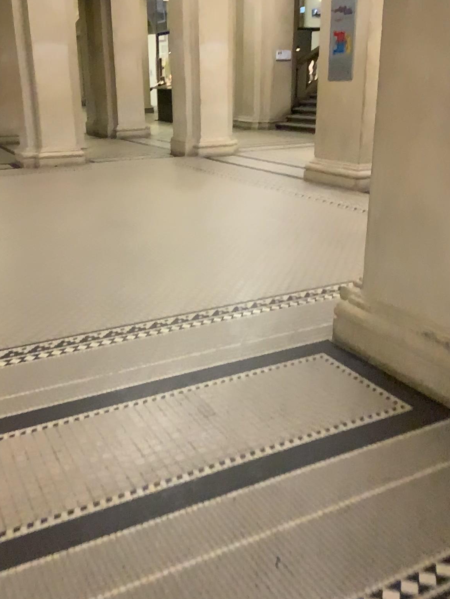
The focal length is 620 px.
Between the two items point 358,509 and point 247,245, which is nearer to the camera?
point 358,509

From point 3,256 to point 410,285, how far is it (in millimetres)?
3029

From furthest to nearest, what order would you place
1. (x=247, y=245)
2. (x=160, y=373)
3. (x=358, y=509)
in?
(x=247, y=245) → (x=160, y=373) → (x=358, y=509)

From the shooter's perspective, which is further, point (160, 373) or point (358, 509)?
point (160, 373)

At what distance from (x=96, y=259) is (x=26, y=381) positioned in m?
1.85

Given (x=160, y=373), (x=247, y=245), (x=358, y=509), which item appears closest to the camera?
(x=358, y=509)

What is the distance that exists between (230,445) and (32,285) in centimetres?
216

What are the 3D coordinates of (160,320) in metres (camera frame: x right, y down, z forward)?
(-0.35, 0.11, 3.36)

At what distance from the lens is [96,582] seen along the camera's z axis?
1.60 m

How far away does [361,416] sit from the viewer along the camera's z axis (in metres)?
2.42

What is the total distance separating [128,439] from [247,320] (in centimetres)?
127

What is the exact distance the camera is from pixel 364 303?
9.57ft

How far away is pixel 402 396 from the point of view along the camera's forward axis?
2.59 m

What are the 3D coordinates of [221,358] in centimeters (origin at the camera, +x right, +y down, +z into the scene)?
(-2, 28, 292)

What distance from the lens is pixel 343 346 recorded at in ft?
9.94

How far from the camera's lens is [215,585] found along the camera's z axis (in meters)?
1.60

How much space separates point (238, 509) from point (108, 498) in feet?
1.34

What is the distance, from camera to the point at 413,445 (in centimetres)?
222

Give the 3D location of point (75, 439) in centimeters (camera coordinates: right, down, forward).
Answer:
(-54, 51, 224)

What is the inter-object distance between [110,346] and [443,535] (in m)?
1.77

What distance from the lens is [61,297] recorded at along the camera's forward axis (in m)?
3.69

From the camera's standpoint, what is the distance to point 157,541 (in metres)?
1.75
